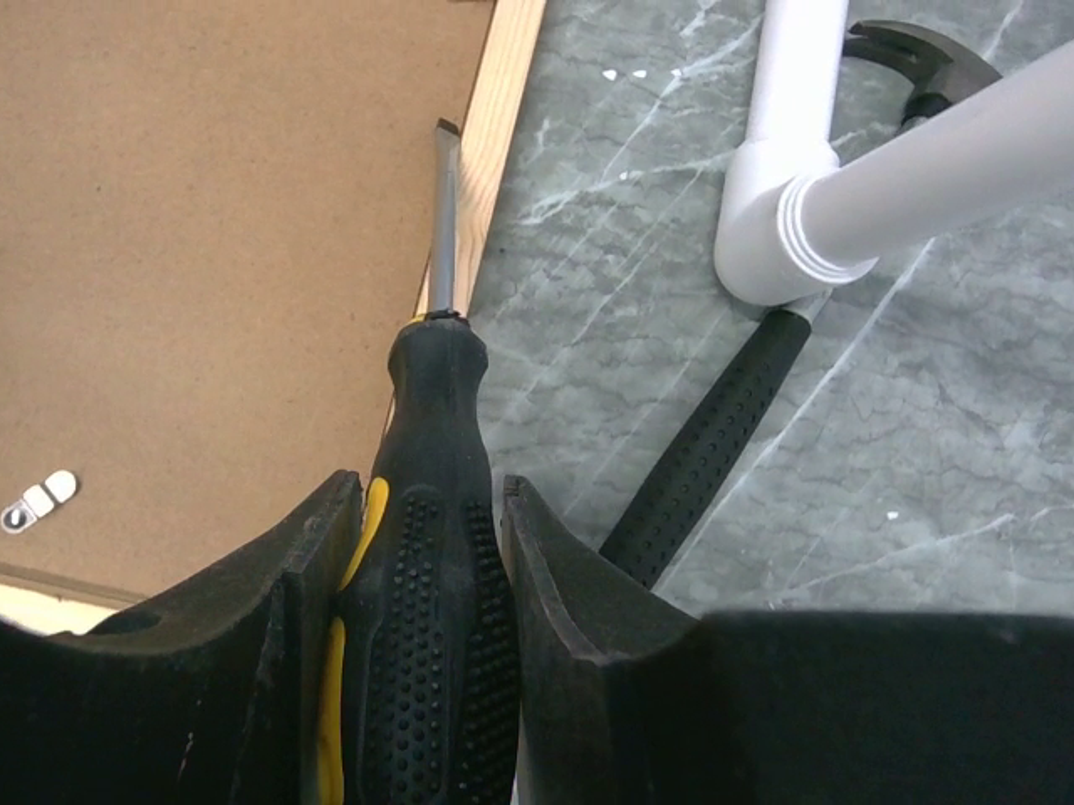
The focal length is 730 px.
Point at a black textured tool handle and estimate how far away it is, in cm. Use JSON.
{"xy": [670, 502], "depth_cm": 22.4}
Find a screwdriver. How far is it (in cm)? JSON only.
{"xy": [418, 705], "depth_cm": 9.7}
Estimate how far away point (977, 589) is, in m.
0.252
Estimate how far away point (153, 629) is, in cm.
7.0
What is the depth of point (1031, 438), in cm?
25.9
